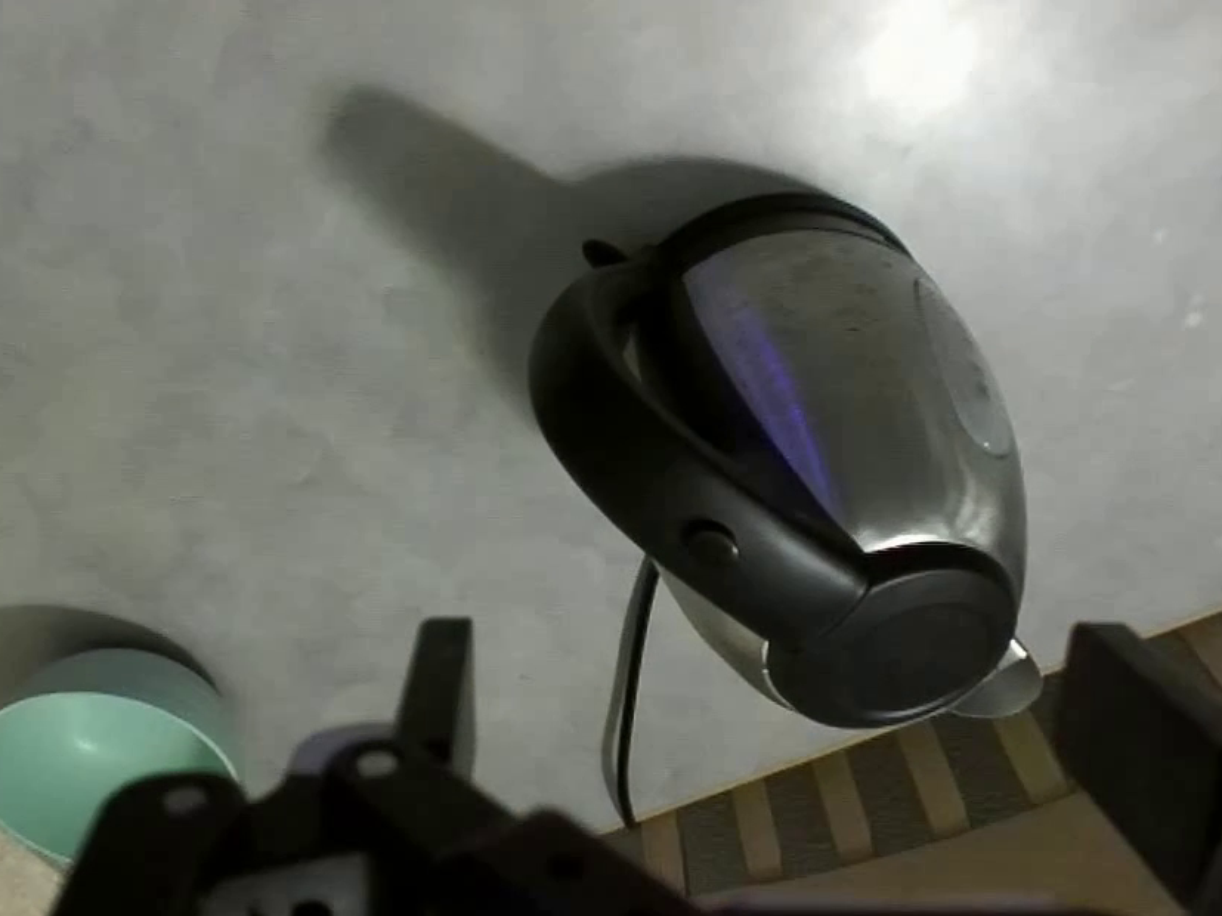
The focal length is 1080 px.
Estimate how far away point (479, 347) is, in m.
0.533
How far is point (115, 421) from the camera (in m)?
0.553
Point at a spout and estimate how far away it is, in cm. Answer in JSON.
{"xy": [1005, 689], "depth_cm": 41.9}
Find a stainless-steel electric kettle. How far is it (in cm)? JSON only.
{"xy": [881, 398], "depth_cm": 37.5}
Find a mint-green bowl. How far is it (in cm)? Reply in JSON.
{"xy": [77, 752], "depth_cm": 65.2}
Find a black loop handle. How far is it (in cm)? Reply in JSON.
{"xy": [644, 464], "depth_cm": 33.4}
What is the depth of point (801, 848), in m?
0.704
